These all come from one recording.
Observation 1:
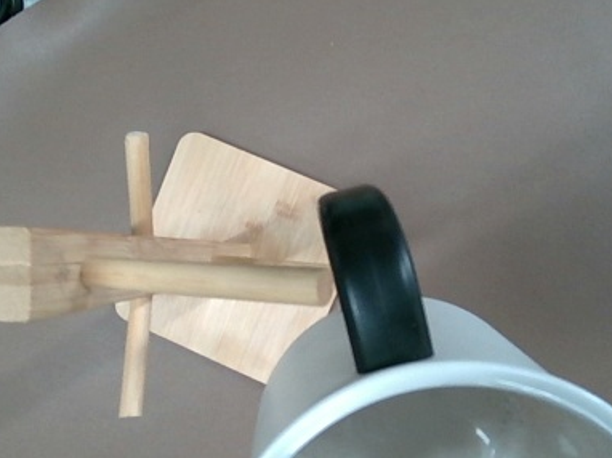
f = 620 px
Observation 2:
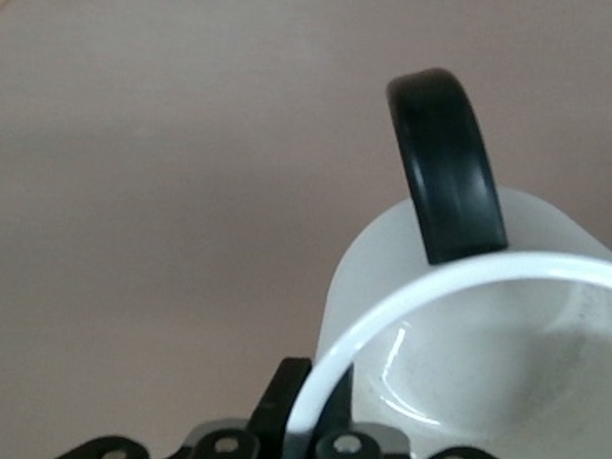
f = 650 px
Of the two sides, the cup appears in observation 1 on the right.
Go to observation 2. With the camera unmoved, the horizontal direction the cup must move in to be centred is left.
